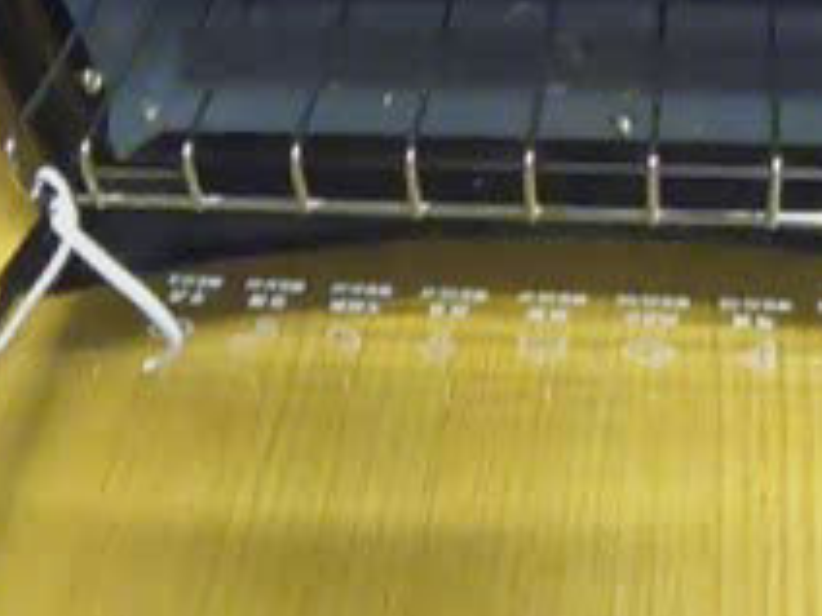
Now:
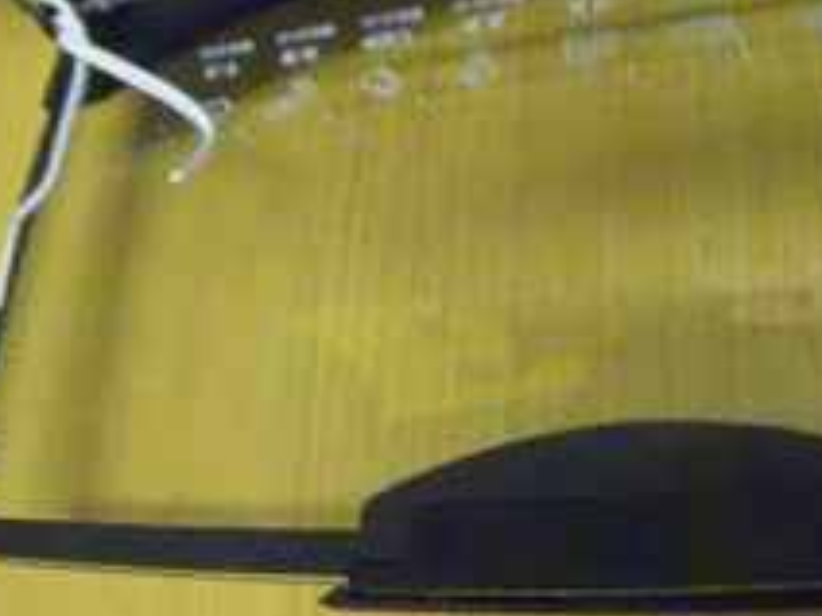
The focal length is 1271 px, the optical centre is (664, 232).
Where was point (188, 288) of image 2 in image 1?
[101, 474]
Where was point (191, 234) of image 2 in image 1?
[111, 428]
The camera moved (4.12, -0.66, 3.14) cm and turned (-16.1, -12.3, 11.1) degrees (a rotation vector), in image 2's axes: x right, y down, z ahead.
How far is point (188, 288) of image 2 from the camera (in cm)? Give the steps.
Match in image 1: (101, 474)
Lens distortion: too large to triangulate
Estimated depth ≈ 26.5 cm
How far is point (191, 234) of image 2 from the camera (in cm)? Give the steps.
Match in image 1: (111, 428)
Lens distortion: too large to triangulate
Estimated depth ≈ 27.0 cm
